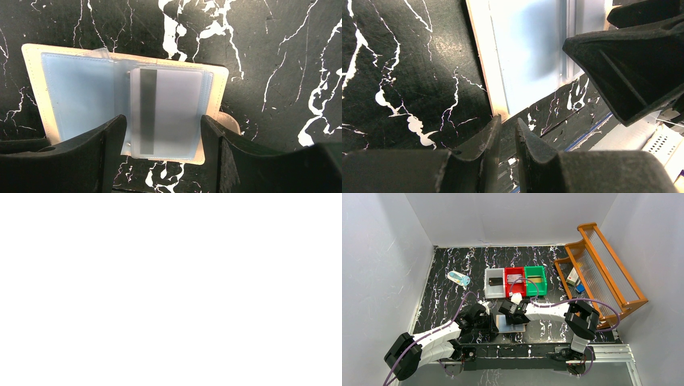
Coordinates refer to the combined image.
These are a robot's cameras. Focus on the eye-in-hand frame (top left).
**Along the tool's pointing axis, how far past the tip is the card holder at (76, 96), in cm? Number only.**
1.6

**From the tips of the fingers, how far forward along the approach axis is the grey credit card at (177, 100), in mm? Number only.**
12

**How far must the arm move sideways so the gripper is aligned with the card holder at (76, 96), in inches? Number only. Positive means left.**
2.9

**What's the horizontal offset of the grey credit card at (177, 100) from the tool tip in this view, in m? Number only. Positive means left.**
-0.013

